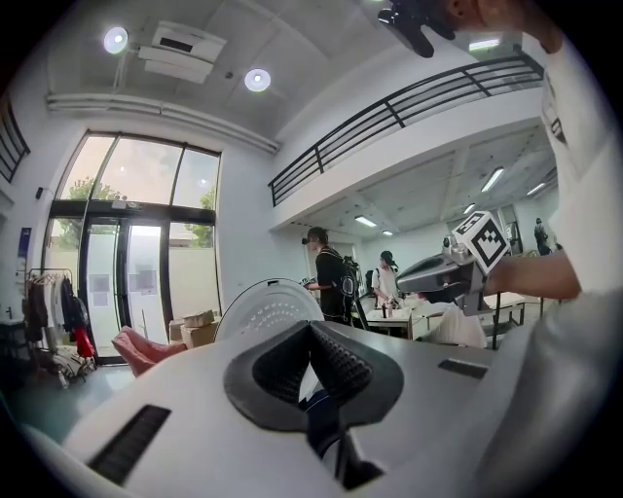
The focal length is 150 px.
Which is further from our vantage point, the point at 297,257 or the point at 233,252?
the point at 297,257

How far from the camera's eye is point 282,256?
3.51 metres

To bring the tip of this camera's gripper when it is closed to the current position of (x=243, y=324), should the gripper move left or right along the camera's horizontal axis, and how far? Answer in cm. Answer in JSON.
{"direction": "left", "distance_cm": 11.7}

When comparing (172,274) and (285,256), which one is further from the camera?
(285,256)

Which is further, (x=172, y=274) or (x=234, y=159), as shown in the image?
(x=234, y=159)

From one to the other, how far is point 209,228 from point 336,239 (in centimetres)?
386.5

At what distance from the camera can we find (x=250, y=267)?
288.7 cm

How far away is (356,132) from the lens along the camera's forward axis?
7.072 ft

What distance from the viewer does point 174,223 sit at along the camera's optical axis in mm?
2188

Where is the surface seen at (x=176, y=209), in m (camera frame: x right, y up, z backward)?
(-2.504, 0.764, -2.205)

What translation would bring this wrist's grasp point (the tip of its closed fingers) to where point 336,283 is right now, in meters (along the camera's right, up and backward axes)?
(0.277, -0.289, -1.319)

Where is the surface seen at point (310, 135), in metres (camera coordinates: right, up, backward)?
(0.053, 2.625, -2.884)

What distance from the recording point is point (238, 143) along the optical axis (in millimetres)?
3173

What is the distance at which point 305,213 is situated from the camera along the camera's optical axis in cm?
283.2

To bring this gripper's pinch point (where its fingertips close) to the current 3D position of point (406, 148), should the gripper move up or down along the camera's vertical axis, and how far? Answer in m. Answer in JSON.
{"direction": "up", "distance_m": 1.359}

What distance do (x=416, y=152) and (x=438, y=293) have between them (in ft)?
6.82

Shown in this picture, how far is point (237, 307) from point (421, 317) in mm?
4251

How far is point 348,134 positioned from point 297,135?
5.129 ft

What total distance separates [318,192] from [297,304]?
94.49 inches

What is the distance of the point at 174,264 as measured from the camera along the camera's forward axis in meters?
2.08

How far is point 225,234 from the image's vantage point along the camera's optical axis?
2.67 m

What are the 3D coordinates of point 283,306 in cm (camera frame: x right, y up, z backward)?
(-5.2, -12.4, -30.2)

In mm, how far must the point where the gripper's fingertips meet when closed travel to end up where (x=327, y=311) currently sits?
1470

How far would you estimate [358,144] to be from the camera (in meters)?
2.14

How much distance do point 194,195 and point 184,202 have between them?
277 mm
